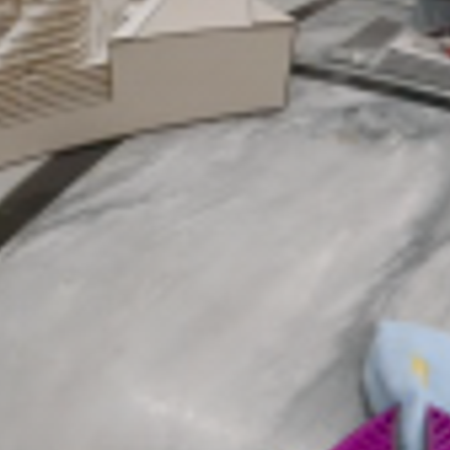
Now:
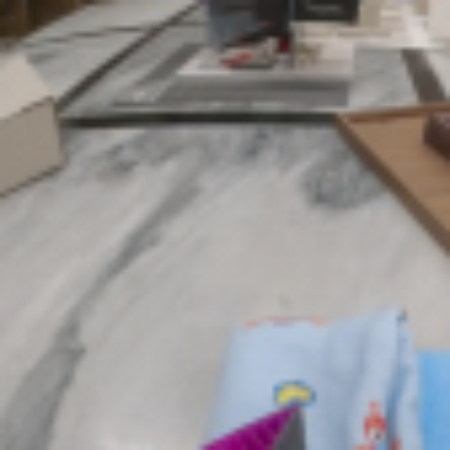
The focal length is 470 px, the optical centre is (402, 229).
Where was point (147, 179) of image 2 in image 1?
[409, 156]
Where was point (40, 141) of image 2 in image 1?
[268, 70]
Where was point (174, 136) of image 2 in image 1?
[419, 114]
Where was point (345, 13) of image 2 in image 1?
out of view
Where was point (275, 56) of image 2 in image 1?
out of view
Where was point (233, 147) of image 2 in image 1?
out of view
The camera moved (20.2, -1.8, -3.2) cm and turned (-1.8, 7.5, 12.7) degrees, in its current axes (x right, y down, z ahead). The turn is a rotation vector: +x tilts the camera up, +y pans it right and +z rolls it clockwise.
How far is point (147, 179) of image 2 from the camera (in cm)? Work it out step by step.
Match in image 1: (409, 156)
Lens distortion: too large to triangulate
Depth by eye ≈ 43.1 cm
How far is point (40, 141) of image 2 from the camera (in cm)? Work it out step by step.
Match in image 1: (268, 70)
Lens distortion: too large to triangulate
Depth by eye ≈ 39.6 cm
